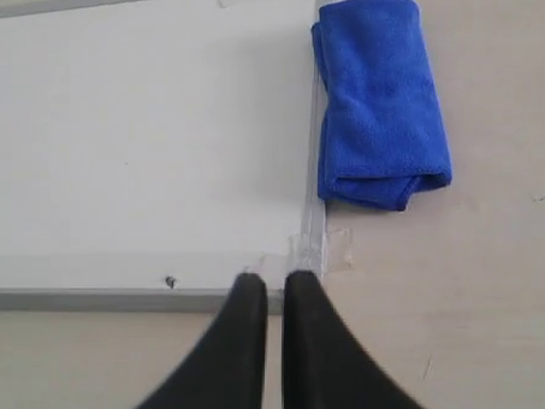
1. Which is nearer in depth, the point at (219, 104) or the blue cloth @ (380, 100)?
The blue cloth @ (380, 100)
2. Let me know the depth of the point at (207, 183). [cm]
45.3cm
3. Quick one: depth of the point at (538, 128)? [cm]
40.2cm
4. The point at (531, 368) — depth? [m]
0.344m
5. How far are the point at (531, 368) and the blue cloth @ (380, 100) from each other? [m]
0.191m
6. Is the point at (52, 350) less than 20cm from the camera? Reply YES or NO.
NO
